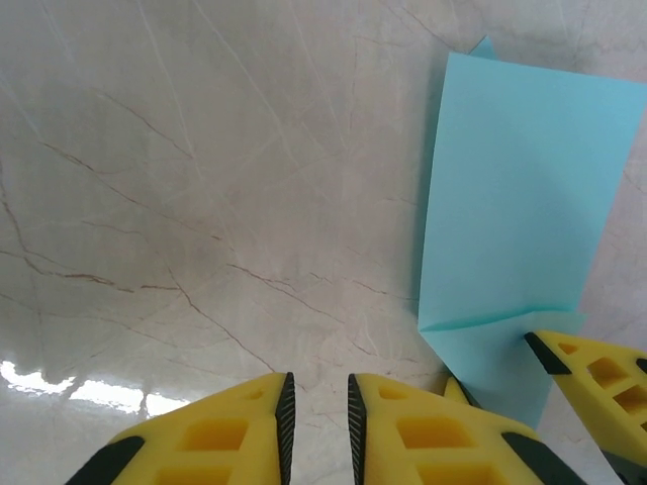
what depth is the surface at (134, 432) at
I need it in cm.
6.5cm

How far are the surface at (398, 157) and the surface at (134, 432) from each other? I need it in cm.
11.2cm

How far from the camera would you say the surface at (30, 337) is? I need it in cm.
9.6cm

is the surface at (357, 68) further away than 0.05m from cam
yes

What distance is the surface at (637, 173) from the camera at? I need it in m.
0.224m

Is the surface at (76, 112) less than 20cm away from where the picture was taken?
yes

